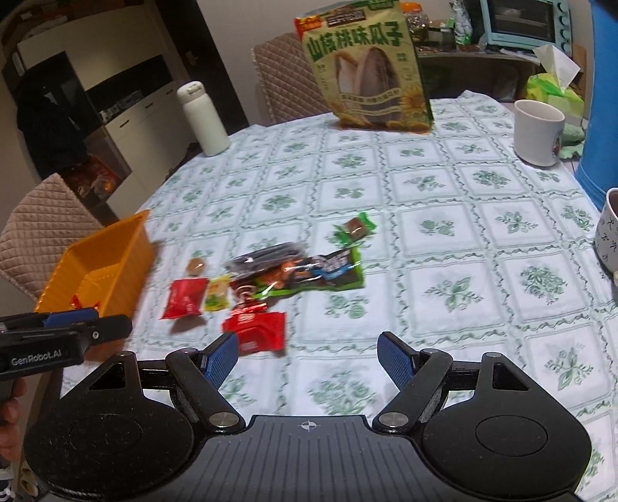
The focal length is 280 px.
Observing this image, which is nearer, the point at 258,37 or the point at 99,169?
the point at 258,37

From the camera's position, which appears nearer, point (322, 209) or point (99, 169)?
point (322, 209)

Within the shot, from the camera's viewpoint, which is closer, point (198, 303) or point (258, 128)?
point (198, 303)

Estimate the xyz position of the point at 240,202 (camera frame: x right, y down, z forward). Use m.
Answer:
(-0.107, -0.101, 0.439)

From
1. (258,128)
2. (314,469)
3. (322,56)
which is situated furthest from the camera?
(258,128)

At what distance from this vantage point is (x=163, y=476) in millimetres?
36

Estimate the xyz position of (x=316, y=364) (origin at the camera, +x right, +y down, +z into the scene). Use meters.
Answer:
(0.006, 0.083, 0.236)

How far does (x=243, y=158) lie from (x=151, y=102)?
2.453 metres

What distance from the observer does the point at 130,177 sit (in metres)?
1.967

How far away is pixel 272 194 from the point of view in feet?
1.403

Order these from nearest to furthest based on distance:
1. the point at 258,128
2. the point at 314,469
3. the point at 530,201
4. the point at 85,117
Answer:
the point at 314,469
the point at 530,201
the point at 258,128
the point at 85,117

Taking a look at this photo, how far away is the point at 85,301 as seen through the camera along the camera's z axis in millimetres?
408

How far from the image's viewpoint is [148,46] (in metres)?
1.905

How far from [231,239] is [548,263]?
386mm

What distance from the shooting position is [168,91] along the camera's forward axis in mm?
2312

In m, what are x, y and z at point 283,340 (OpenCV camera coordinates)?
(-0.022, 0.064, 0.249)

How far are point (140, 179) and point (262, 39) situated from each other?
5.346 ft

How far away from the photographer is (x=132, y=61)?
178.0cm

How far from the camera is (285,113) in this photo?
1126mm

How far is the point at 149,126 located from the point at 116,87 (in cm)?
53.1

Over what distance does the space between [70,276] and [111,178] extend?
6.452ft

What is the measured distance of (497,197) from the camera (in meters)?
0.297

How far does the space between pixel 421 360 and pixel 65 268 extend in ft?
2.015
